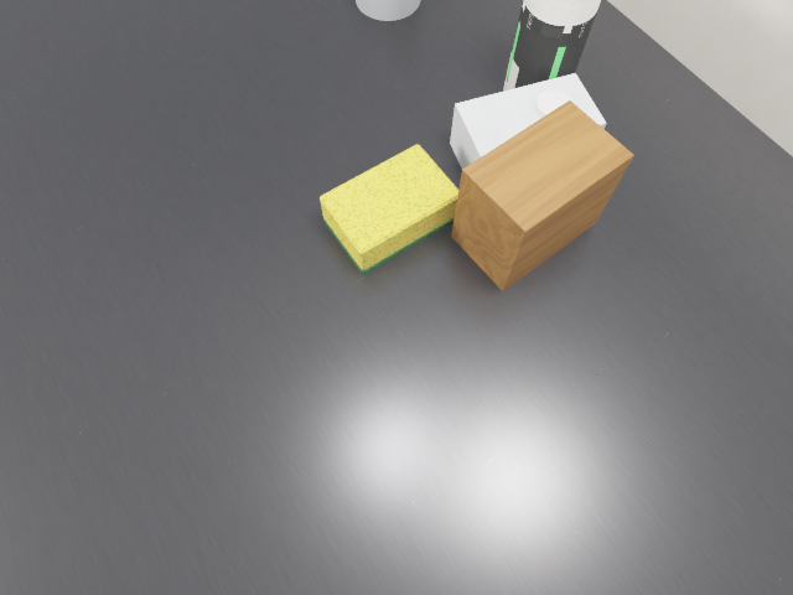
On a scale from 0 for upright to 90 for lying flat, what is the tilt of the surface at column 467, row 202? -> Around 0°.
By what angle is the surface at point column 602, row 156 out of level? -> Around 0°.
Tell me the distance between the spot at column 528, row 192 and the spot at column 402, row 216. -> Around 0.091 meters.
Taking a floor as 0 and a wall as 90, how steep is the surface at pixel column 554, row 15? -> Around 90°.
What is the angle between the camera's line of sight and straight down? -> Around 25°.
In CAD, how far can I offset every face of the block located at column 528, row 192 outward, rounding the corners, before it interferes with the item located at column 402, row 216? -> Around 0.008 meters.
